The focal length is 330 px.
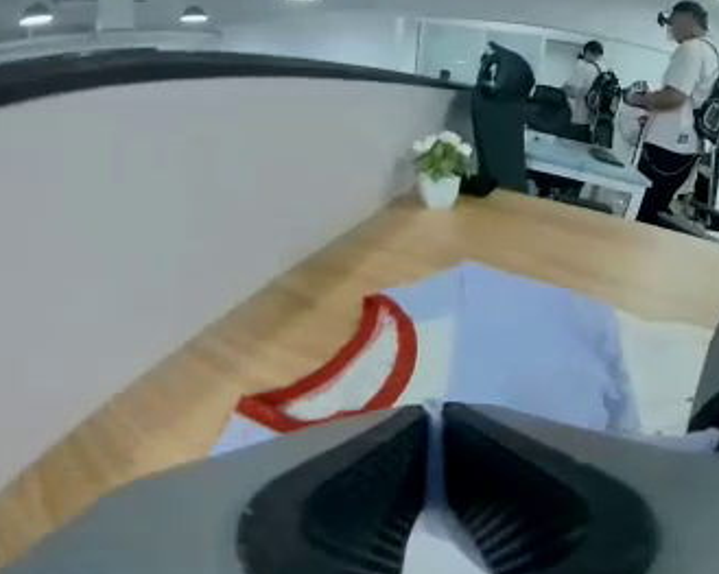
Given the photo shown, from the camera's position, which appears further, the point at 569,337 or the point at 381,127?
the point at 381,127

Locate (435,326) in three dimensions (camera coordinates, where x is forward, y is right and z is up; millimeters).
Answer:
(337, 78, -42)

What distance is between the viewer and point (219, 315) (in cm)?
35.2

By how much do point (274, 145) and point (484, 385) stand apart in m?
0.316

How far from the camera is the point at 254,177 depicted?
0.329 metres

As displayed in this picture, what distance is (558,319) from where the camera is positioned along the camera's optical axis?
322mm

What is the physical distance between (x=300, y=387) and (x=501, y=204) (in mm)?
603

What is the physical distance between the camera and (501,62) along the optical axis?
0.774 meters

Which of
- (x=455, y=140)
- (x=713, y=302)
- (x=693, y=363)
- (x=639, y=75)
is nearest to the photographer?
(x=693, y=363)

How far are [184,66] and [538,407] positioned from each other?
399mm

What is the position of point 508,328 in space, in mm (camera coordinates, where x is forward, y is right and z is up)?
(325, 154, -47)

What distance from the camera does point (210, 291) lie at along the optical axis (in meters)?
0.332

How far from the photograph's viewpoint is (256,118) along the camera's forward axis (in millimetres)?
300

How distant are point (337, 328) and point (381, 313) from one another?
0.050 metres

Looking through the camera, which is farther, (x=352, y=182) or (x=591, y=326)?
(x=352, y=182)

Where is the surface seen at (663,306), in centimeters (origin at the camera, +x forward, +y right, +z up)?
(34.8, 42.2, -4.1)

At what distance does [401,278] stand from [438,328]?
0.108 metres

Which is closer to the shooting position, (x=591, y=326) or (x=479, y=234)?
(x=591, y=326)

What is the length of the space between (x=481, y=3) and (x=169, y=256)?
5641 millimetres

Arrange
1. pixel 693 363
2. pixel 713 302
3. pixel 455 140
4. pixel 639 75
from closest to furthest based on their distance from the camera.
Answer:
pixel 693 363 → pixel 713 302 → pixel 455 140 → pixel 639 75

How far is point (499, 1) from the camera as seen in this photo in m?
3.459

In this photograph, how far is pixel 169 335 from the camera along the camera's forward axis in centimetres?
30.1

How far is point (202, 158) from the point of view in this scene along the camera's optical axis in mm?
268
